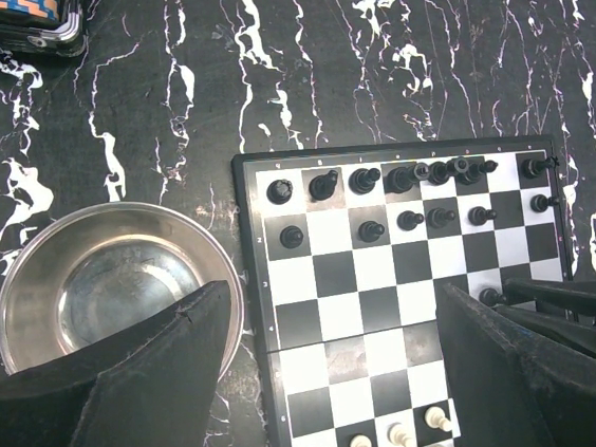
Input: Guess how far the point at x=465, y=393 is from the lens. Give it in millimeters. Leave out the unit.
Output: 113
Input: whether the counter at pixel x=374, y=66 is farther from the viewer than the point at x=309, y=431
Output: Yes.
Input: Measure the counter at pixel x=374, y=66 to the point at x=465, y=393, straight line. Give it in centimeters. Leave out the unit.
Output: 31.7
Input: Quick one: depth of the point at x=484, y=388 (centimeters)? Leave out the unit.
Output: 9.8
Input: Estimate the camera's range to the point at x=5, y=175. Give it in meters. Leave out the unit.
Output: 0.316
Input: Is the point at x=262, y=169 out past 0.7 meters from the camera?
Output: No.
